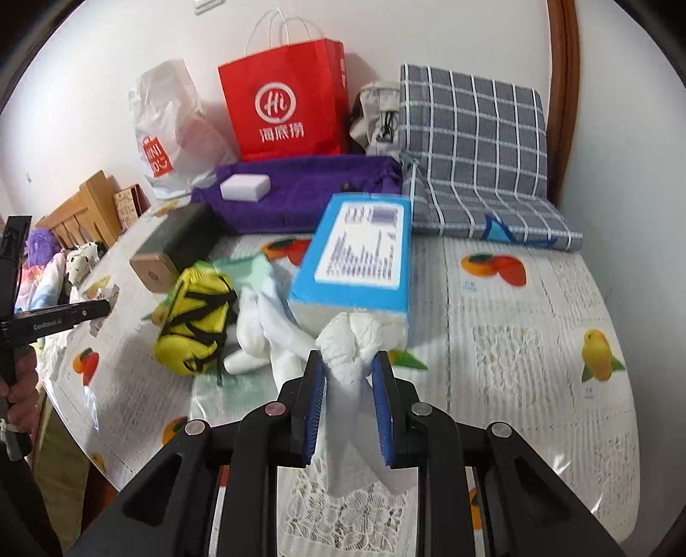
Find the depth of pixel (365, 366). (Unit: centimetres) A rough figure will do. About 11 cm from the camera.
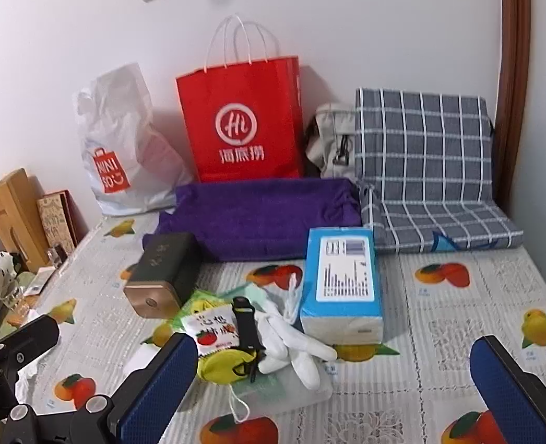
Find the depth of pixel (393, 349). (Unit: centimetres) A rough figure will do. About 33 cm from the camera.
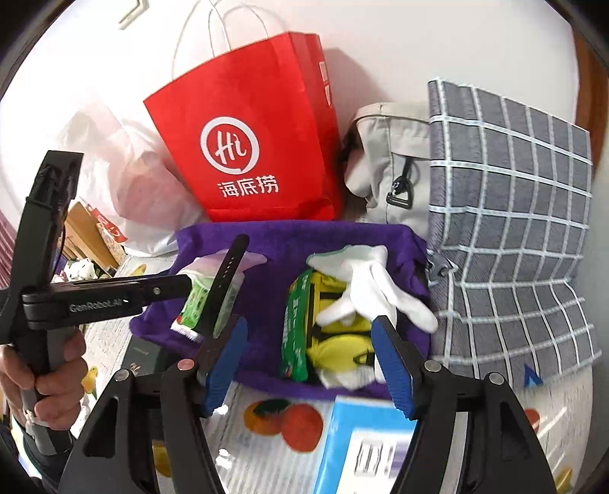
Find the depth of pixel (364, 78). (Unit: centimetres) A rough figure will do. About 26 cm from the camera.
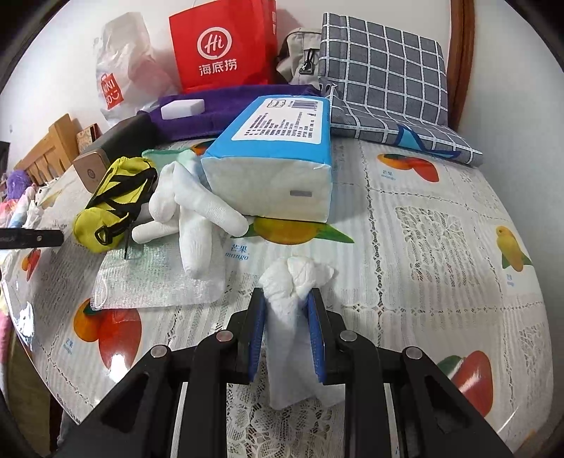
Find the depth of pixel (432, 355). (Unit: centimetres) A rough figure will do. About 9 cm from the camera.
